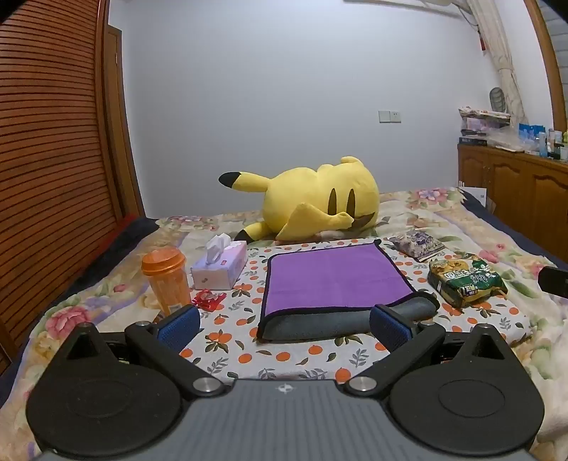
(1) Please tell me whether the spot at (310, 244) or the spot at (247, 151) is farther from the camera.
Solution: the spot at (247, 151)
(2) Is it the spot at (229, 317) or the spot at (393, 48) that's farther from the camera?
Solution: the spot at (393, 48)
(3) In this picture, how far from the camera is the spot at (169, 155)?
Solution: 1.82 metres
(4) Which would the camera see as farther away: the spot at (332, 99) or the spot at (206, 306)?
Solution: the spot at (332, 99)
(5) Measure how far the spot at (332, 99) and the spot at (247, 151) are from each other.
Solution: 0.72 metres
(6) How long would a straight line from the spot at (206, 306) to the spot at (229, 317) be?
Solution: 0.06 metres
